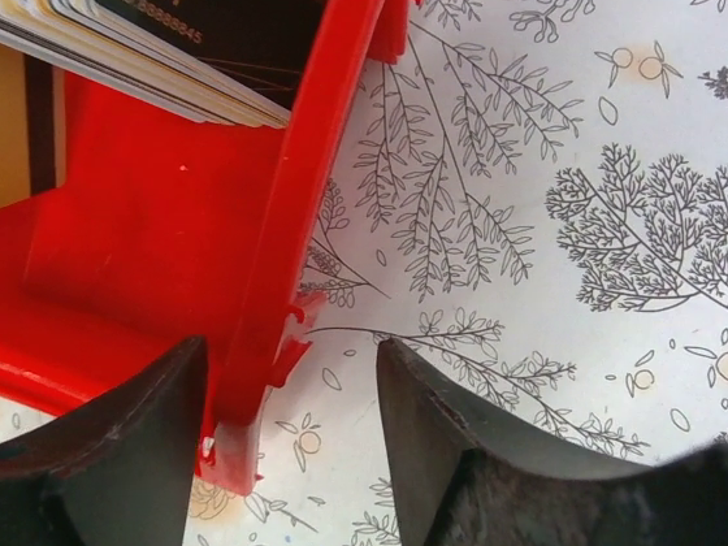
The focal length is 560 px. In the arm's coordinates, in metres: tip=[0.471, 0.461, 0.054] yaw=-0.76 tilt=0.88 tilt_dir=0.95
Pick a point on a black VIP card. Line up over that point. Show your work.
Black VIP card: pixel (233, 11)
Spot straight below the gripper: (290, 347)
Offset right in the picture ≈ -0.013 m
Offset up in the picture ≈ 0.087 m
Picture right, in the arm's axes = (cos(yaw), sin(yaw)) = (cos(-0.76), sin(-0.76)) = (0.725, -0.689)
Picture up, in the arm's axes = (-sin(yaw), cos(yaw)) = (0.689, 0.725)
Move = offset right × picture right + offset up × picture up = -0.013 × (0.725, -0.689) + 0.087 × (0.689, 0.725) = (0.051, 0.072) m
New position = tip + move = (0.471, 0.461) + (0.051, 0.072) = (0.522, 0.533) m
Length of the move = √(0.051² + 0.072²) = 0.088 m
Lined up before the move (within 0.02 m)? 0.088 ≥ 0.02, so no
